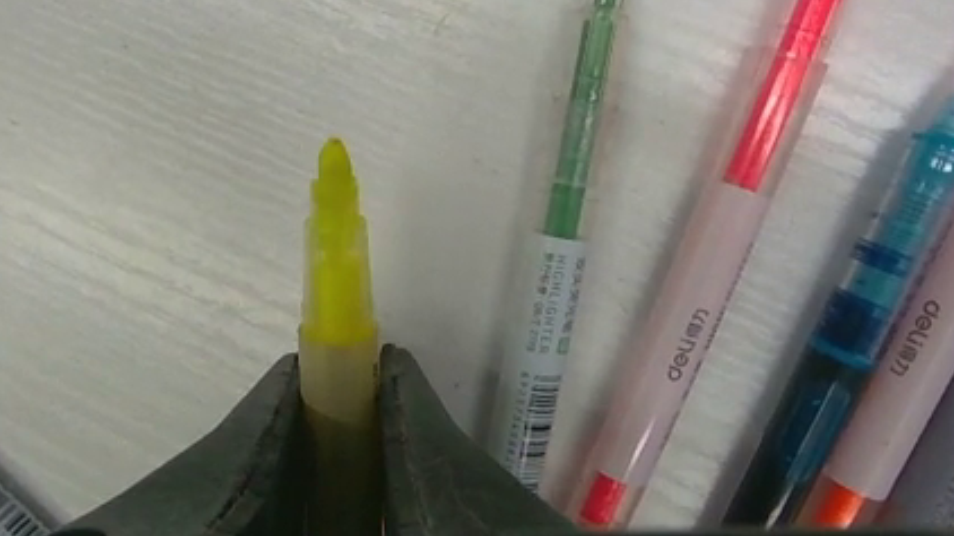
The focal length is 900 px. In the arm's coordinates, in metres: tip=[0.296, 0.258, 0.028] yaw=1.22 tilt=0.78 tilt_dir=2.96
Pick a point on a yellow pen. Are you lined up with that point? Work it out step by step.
Yellow pen: at (340, 329)
Spot straight below the gripper: (345, 371)
Error right in the picture ≈ 0.004 m
Error up in the picture ≈ 0.012 m
Picture right, in the arm's axes = (cos(yaw), sin(yaw)) = (cos(1.22), sin(1.22)) = (0.344, 0.939)
Picture up, in the arm's axes = (-sin(yaw), cos(yaw)) = (-0.939, 0.344)
Move = error right × picture right + error up × picture up = 0.004 × (0.344, 0.939) + 0.012 × (-0.939, 0.344) = (-0.010, 0.008) m
New position = tip + move = (0.296, 0.258) + (-0.010, 0.008) = (0.286, 0.266) m
Length of the move = √((-0.010)² + 0.008²) = 0.013 m
Lined up (within 0.02 m)? 0.013 < 0.02, so yes
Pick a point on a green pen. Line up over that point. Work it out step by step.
Green pen: at (541, 331)
Spot straight below the gripper: (345, 371)
Error right in the picture ≈ 0.032 m
Error up in the picture ≈ 0.009 m
Picture right, in the arm's axes = (cos(yaw), sin(yaw)) = (cos(1.22), sin(1.22)) = (0.344, 0.939)
Picture up, in the arm's axes = (-sin(yaw), cos(yaw)) = (-0.939, 0.344)
Move = error right × picture right + error up × picture up = 0.032 × (0.344, 0.939) + 0.009 × (-0.939, 0.344) = (0.003, 0.033) m
New position = tip + move = (0.296, 0.258) + (0.003, 0.033) = (0.299, 0.291) m
Length of the move = √(0.003² + 0.033²) = 0.033 m
Lined up before the move (within 0.02 m)? 0.033 ≥ 0.02, so no
